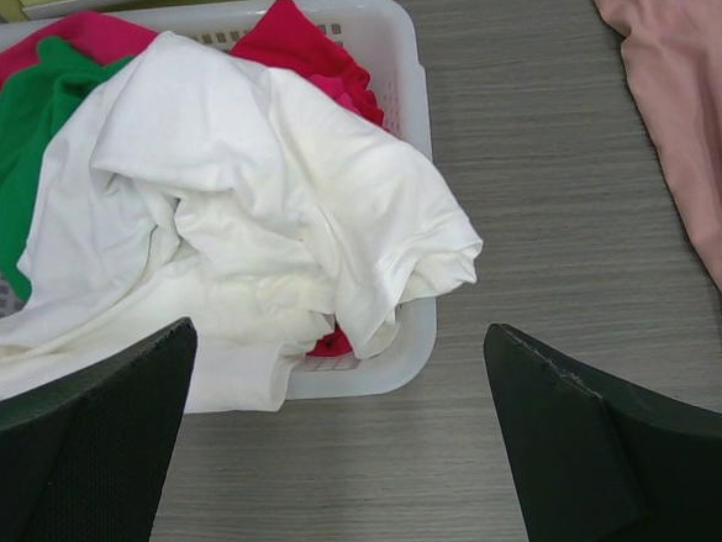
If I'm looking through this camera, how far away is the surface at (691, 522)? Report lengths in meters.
0.065
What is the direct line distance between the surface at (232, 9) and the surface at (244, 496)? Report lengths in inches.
13.4
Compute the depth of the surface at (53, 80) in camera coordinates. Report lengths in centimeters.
30.8
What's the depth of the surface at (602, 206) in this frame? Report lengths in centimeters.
38.6
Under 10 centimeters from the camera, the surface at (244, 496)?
no
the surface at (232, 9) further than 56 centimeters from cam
no
